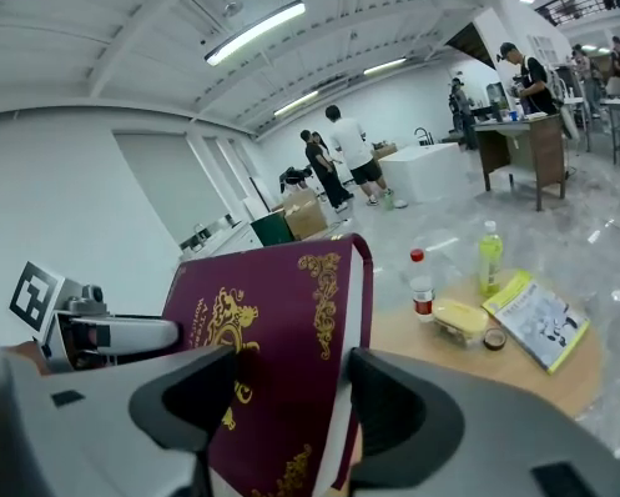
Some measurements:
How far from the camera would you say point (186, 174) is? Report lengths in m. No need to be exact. 2.3
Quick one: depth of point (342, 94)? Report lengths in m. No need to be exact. 4.2
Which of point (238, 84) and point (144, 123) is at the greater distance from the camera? point (238, 84)
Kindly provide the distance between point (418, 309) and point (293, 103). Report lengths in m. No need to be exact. 5.0
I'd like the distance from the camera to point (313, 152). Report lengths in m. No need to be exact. 3.1
